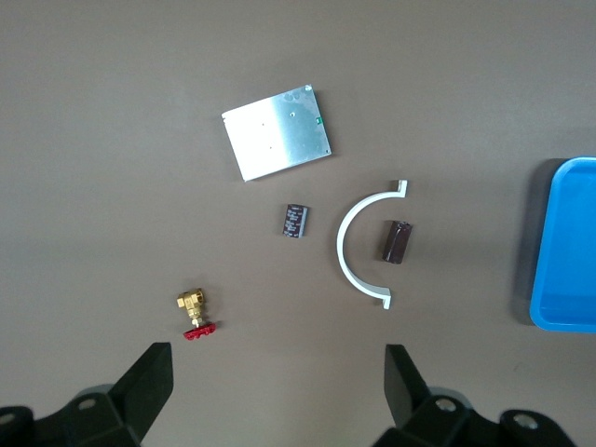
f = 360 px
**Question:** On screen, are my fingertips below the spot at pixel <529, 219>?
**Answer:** Yes.

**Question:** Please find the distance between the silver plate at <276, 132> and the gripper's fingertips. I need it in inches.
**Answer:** Distance is 15.3 in.

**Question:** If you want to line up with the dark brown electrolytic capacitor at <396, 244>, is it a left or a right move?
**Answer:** I'm going with right.

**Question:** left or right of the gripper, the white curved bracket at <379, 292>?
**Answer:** Right, that's it.

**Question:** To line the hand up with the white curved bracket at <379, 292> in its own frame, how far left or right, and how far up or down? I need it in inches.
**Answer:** Go 5.1 in to the right and 2.9 in down.

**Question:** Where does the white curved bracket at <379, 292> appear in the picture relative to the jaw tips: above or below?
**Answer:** The white curved bracket at <379, 292> appears above the jaw tips in the picture.

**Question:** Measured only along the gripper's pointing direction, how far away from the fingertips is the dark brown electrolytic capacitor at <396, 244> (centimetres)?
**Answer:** 37.4 cm from the fingertips.

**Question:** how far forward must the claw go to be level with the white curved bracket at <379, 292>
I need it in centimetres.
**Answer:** Around 38.7 cm to go.

